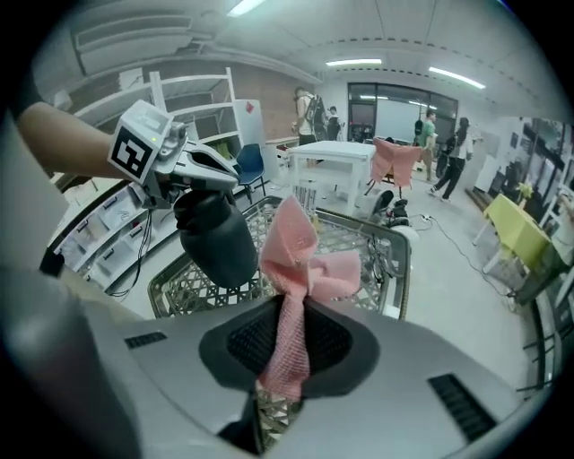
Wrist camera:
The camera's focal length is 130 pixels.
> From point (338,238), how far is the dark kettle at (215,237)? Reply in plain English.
The distance is about 34.8 cm.
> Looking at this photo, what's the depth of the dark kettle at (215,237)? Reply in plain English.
The dark kettle at (215,237) sits about 20.5 cm away.
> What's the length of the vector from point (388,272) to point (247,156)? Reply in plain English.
They're about 198.9 cm apart.
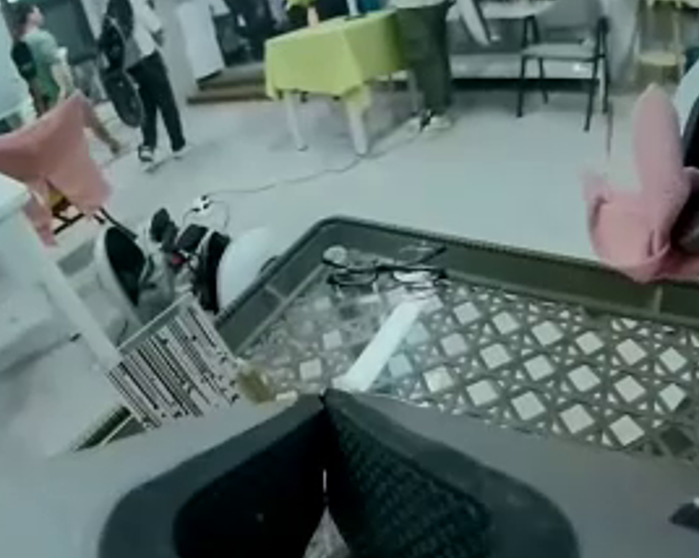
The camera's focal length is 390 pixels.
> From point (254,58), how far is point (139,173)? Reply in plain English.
The distance is about 305.9 cm.
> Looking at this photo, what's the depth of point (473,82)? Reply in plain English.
Point (473,82) sits about 295.9 cm away.
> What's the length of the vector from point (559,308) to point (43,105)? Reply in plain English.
They're about 306.3 cm apart.
